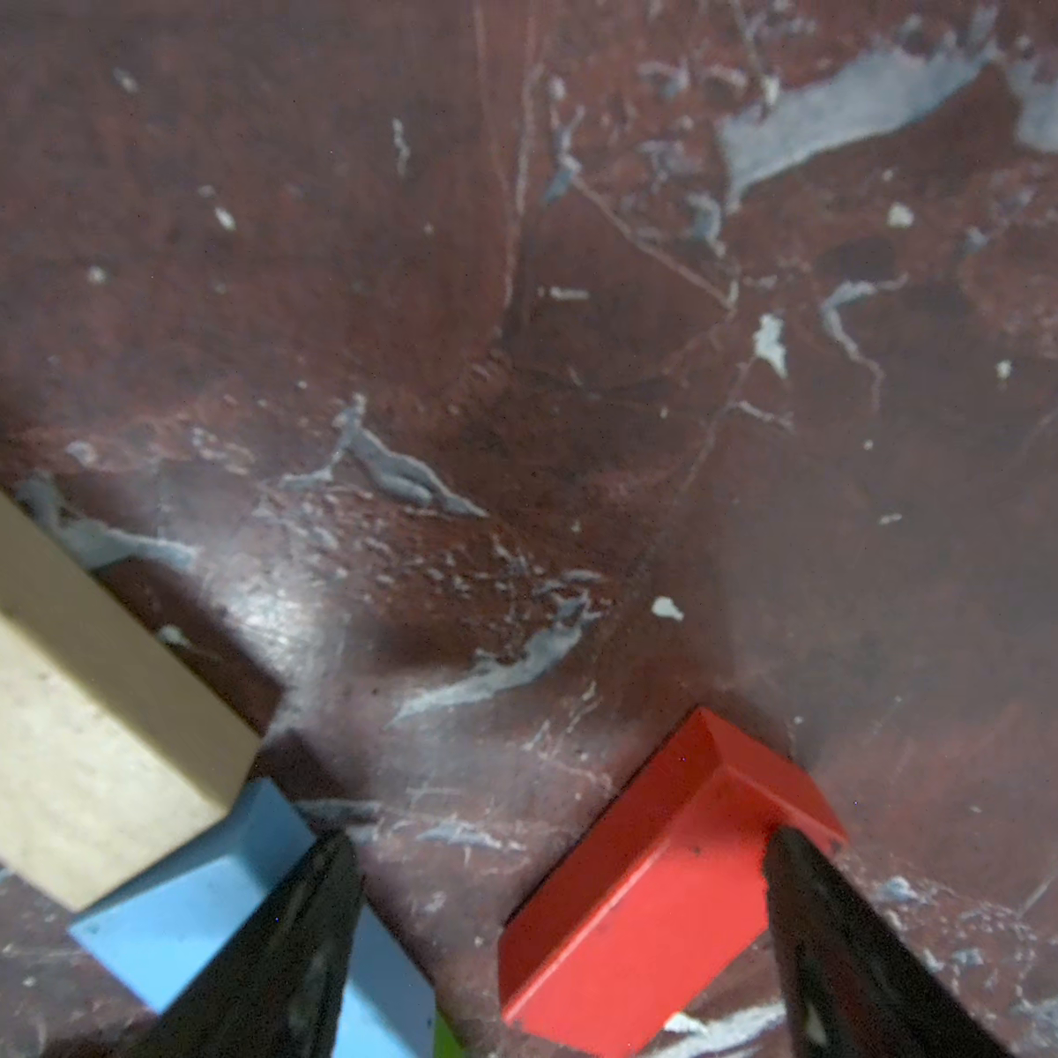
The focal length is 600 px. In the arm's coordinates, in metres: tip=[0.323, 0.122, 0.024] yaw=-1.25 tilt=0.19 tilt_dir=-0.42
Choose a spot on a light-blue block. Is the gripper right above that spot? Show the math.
Light-blue block: pixel (182, 909)
Going straight down, the gripper lands at: (553, 796)
Gap right in the picture ≈ -0.057 m
Gap up in the picture ≈ -0.001 m
Picture right, in the arm's axes = (cos(yaw), sin(yaw)) = (cos(-1.25), sin(-1.25)) = (0.315, -0.949)
Picture up, in the arm's axes = (-sin(yaw), cos(yaw)) = (0.949, 0.315)
Move = gap right * picture right + gap up * picture up = -0.057 * (0.315, -0.949) + (-0.001) * (0.949, 0.315) = (-0.019, 0.054) m
New position = tip + move = (0.323, 0.122) + (-0.019, 0.054) = (0.304, 0.176) m
Distance to move = sqrt((-0.019)^2 + 0.054^2) = 0.057 m
Lined up (within 0.02 m)? 0.057 >= 0.02, so no
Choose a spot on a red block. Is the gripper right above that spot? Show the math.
Red block: pixel (650, 878)
Going straight down, the gripper lands at: (553, 796)
Gap right in the picture ≈ 0.014 m
Gap up in the picture ≈ -0.005 m
Picture right, in the arm's axes = (cos(yaw), sin(yaw)) = (cos(-1.25), sin(-1.25)) = (0.315, -0.949)
Picture up, in the arm's axes = (-sin(yaw), cos(yaw)) = (0.949, 0.315)
Move = gap right * picture right + gap up * picture up = 0.014 * (0.315, -0.949) + (-0.005) * (0.949, 0.315) = (0.000, -0.015) m
New position = tip + move = (0.323, 0.122) + (0.000, -0.015) = (0.323, 0.107) m
Distance to move = sqrt(0.000^2 + (-0.015)^2) = 0.015 m
Lined up (within 0.02 m)? 0.015 < 0.02, so yes
